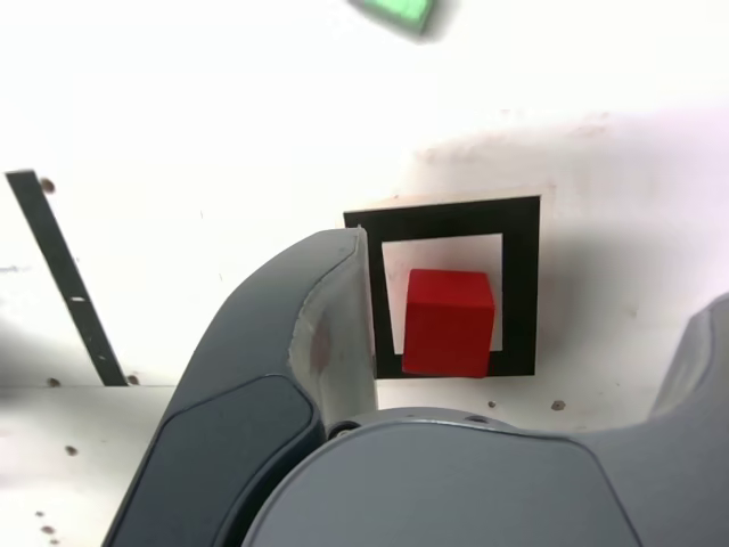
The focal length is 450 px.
Query: After rotating this photo by 360 degrees, is the red cube at (451, 310) to the left or right of the black bar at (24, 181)?
Result: right
Query: Filling the blank in 'the red cube at (451, 310) is to the ___ of the black bar', which word makes it false, left or right?
Result: left
Query: If this picture were rotated 90 degrees counterclockwise, which of the red cube at (451, 310) or the black bar would be further left?
Result: the black bar
Query: Discarding the one that sits lower in the picture, which of the black bar or the red cube at (451, 310) is kept?
Result: the black bar
